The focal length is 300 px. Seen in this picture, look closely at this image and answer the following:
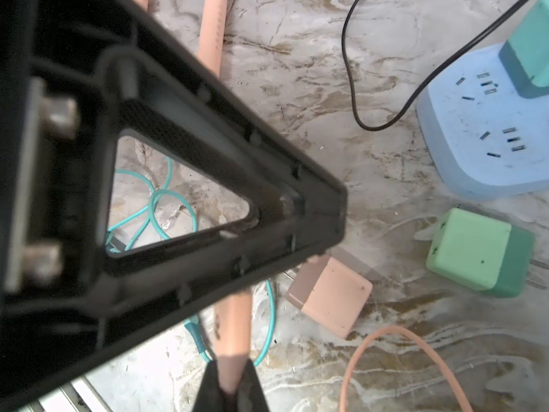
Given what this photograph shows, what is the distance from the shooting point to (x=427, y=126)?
24.6cm

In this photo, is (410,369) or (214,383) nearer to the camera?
(214,383)

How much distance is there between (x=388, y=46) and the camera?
284 millimetres

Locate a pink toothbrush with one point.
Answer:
(233, 324)

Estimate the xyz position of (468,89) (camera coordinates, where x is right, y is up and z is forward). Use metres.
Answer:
(0.133, 0.076, 0.233)

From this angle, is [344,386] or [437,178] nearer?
[344,386]

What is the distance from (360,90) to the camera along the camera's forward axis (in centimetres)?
27.5

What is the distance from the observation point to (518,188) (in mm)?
219

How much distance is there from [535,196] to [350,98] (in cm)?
14.5

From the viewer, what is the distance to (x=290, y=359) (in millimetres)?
222

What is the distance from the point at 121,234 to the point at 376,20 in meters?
0.299

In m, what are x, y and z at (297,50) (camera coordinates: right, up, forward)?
(0.019, 0.140, 0.294)

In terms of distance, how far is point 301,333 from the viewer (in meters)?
0.226

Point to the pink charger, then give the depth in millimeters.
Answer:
(330, 298), 206 millimeters

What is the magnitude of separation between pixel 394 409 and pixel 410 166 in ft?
0.528

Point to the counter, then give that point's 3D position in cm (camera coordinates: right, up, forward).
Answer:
(411,380), at (8.7, -10.7, 21.4)

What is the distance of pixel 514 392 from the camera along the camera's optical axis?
0.208 meters

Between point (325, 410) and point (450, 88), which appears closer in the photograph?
point (325, 410)

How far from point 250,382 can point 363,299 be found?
0.139m

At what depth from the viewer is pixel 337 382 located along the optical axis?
8.51 inches
